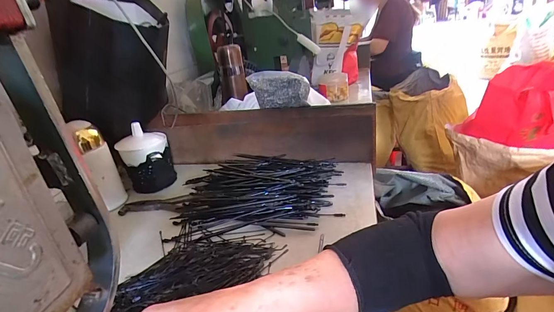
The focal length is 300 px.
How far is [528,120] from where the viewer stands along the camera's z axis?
33.62 inches

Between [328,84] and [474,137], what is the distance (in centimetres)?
51.8

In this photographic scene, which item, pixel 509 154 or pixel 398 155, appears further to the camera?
pixel 398 155

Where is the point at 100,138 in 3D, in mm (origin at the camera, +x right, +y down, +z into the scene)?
(-305, -30, 519)

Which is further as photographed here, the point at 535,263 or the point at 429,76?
the point at 429,76

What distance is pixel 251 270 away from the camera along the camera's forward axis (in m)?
0.373

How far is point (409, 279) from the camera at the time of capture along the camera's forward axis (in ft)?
1.006

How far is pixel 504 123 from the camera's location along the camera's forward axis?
89.9 centimetres

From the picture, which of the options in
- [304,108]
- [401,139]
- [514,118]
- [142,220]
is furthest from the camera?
[401,139]

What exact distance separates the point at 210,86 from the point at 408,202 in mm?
638

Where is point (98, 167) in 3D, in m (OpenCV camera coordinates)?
(-0.303, 0.019, 0.511)

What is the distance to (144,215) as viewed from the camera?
51.7cm

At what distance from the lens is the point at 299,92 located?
1.915 feet

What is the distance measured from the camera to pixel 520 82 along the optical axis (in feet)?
3.369

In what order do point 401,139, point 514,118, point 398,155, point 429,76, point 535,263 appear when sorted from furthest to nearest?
1. point 398,155
2. point 429,76
3. point 401,139
4. point 514,118
5. point 535,263

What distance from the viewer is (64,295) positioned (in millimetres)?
174

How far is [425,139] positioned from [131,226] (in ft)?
4.663

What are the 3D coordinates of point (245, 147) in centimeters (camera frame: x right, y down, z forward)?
(-6.8, -1.7, 65.0)

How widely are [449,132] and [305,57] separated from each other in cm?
60.8

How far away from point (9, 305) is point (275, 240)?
1.014 feet

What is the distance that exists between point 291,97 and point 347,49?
871 mm

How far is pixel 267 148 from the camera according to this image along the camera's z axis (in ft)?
2.125

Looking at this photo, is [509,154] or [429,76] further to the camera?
[429,76]
